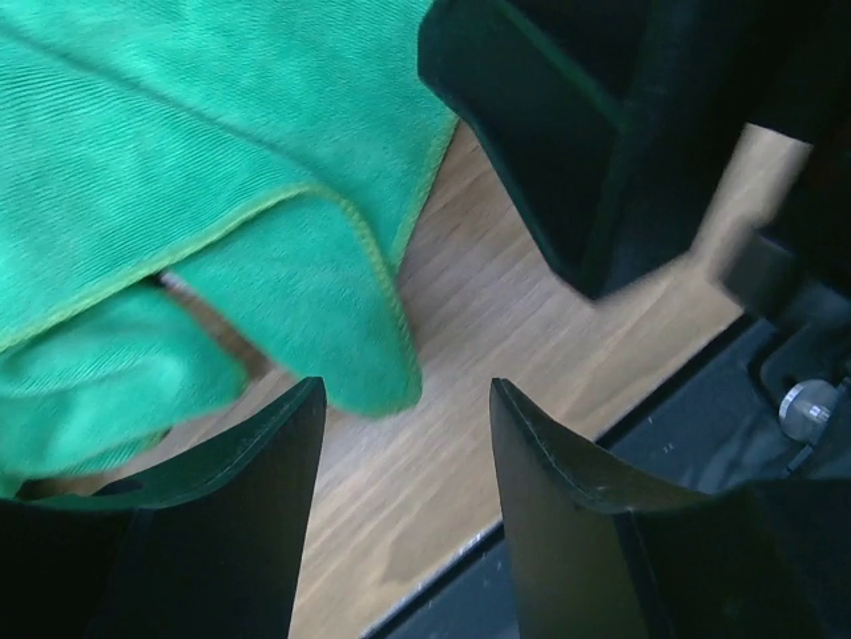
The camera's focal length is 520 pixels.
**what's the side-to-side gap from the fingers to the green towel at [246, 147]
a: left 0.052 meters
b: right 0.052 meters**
a

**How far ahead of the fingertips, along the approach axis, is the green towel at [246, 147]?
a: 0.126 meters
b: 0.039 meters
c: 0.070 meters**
c

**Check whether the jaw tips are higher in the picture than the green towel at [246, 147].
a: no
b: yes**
a

